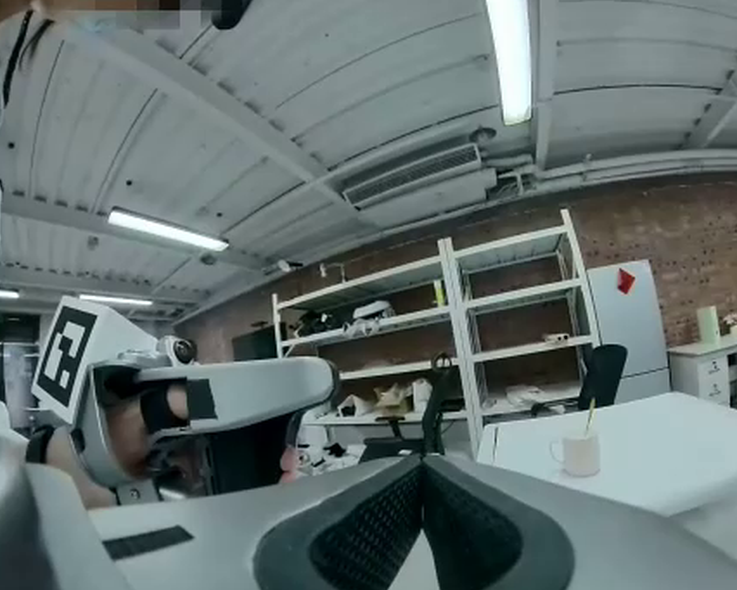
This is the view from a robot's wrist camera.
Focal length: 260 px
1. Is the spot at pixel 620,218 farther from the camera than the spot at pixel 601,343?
Yes
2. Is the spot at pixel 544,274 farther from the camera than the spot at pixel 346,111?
Yes
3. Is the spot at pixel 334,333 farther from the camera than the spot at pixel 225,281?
No
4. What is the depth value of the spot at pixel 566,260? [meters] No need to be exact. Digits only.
2.1
